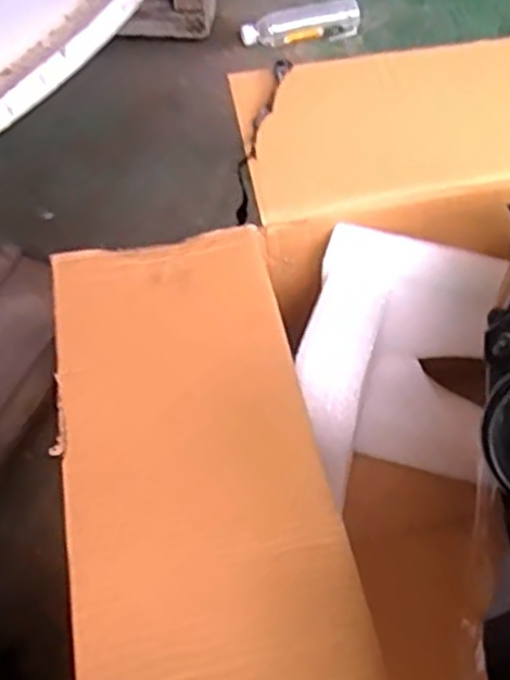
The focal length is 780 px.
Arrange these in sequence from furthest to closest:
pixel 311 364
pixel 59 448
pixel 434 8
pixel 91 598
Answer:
pixel 434 8
pixel 311 364
pixel 59 448
pixel 91 598

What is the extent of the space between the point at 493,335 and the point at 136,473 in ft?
0.78

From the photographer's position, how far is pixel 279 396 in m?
0.54

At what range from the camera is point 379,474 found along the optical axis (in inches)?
32.08

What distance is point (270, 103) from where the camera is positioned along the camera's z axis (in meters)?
0.68

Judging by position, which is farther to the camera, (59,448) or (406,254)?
(406,254)

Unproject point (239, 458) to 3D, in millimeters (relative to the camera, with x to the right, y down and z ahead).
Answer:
(-10, 76, 510)

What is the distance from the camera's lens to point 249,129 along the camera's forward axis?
2.174 feet

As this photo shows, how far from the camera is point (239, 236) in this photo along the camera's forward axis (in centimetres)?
62.7

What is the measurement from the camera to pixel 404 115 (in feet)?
2.32

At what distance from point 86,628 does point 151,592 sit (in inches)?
1.54

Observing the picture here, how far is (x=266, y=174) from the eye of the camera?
658 mm

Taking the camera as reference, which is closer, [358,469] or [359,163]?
[359,163]

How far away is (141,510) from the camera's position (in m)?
0.49

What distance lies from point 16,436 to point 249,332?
0.41 m

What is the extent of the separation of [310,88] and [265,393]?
0.30 m

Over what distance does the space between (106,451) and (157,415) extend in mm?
42

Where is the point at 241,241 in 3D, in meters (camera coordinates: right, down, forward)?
(-0.011, -0.079, 0.621)

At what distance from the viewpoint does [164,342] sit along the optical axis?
565 mm

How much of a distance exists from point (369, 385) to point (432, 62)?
30.6 cm

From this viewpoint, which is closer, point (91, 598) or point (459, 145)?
point (91, 598)

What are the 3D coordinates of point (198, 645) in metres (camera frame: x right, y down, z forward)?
(-0.031, 0.167, 0.442)

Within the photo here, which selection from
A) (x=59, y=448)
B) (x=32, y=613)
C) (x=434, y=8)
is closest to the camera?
(x=59, y=448)
